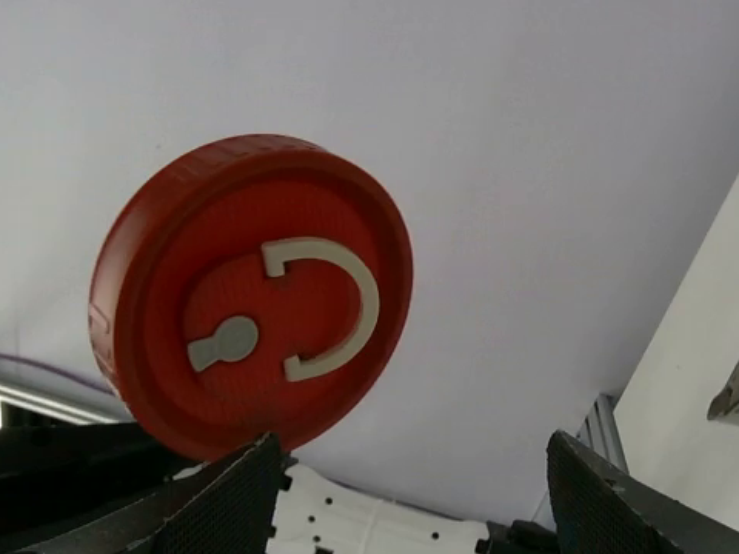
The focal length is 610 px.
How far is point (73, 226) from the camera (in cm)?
79.5
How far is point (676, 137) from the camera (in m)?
0.659
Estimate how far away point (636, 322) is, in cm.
76.9
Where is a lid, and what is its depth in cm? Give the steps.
Location: (248, 314)
Opposite edges: (132, 412), (369, 175)
Span in the image = √((369 - 132)² + (412 - 175)²) = 335 px
Physical span ≈ 10.6 cm
Depth = focal length × physical span / span in the image = 610 × 10.6 / 335 = 19.3 cm
